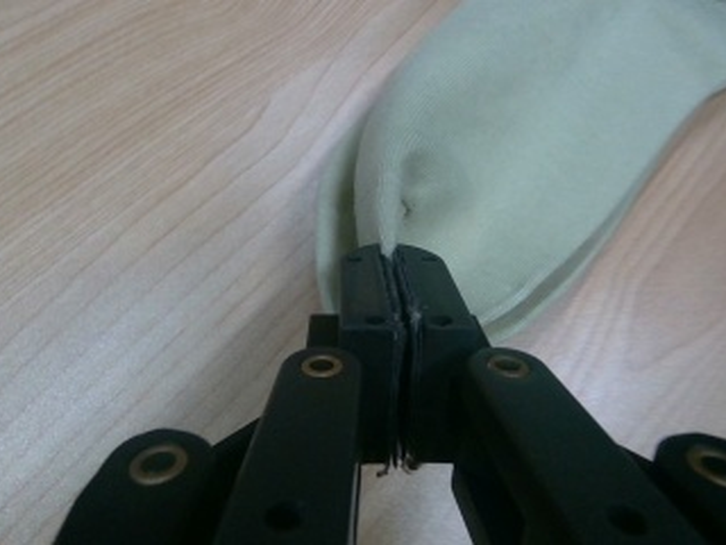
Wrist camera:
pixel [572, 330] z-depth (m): 0.138
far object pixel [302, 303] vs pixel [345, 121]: pixel [345, 121]
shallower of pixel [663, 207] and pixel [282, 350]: pixel [282, 350]
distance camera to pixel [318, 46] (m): 0.163
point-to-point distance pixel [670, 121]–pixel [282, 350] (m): 0.143
